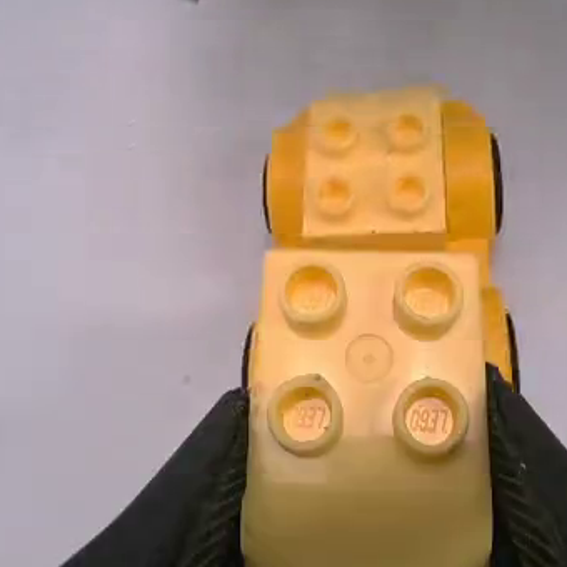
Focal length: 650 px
Question: Do you know how far the fingertips are from the small yellow studded plastic block at x=369, y=446, in mm?
Answer: It measures 11 mm.

